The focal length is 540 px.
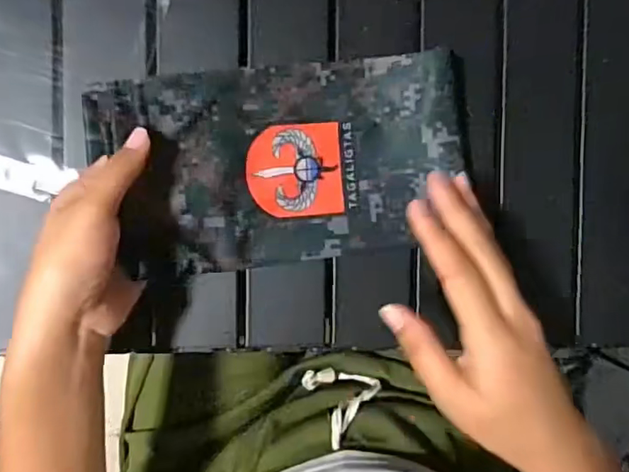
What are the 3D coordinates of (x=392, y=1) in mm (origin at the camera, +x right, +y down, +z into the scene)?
(52, -156, 357)

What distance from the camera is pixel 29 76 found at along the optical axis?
34.1 centimetres

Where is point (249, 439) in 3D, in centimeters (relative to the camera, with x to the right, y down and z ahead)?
(-4.9, 15.4, 40.6)

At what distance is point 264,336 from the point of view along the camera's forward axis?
0.361 metres

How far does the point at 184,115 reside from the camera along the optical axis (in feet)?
1.070

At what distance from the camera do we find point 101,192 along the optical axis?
0.280 meters

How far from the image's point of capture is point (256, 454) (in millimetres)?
399

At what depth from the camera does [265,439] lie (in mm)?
404

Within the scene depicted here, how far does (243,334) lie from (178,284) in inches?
2.14

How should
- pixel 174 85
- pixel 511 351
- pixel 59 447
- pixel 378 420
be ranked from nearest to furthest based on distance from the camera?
1. pixel 511 351
2. pixel 59 447
3. pixel 174 85
4. pixel 378 420

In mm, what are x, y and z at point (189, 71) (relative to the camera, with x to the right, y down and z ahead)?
(-80, -105, 343)

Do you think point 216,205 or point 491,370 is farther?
point 216,205

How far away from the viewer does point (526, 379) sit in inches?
10.34

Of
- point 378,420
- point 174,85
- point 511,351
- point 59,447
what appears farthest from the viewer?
point 378,420

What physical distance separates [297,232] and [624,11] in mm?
286

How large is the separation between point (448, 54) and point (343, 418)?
0.266 meters

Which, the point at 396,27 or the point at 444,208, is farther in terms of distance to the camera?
the point at 396,27

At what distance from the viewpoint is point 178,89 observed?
13.01 inches

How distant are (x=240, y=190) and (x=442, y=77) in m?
0.145

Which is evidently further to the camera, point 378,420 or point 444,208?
point 378,420

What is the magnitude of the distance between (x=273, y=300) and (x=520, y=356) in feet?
0.536

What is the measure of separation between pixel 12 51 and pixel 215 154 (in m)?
0.146

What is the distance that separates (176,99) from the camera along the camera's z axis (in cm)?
32.8
